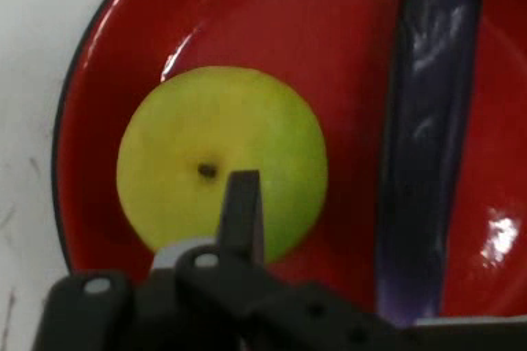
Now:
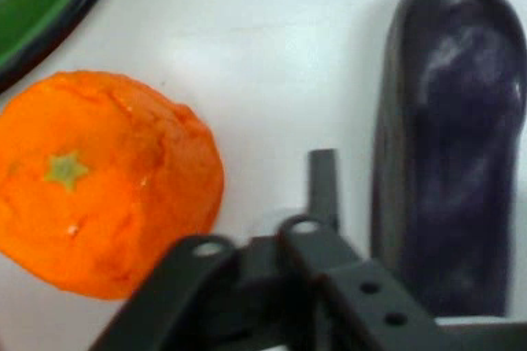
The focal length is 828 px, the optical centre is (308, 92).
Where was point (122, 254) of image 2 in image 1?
out of view
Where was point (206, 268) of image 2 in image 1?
on the gripper
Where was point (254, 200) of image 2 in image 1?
out of view
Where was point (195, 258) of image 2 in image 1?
on the gripper
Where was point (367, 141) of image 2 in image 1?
out of view
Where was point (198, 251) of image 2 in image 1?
on the gripper
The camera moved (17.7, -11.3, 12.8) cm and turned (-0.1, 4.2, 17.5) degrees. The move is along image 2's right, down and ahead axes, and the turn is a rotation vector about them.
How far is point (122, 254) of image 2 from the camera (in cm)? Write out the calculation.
Match in image 1: out of view, so can't triangulate
Depth ≈ 20.3 cm
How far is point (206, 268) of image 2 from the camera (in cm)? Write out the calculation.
Match in image 1: it moves with the camera, so can't triangulate
Depth ≈ 13.2 cm
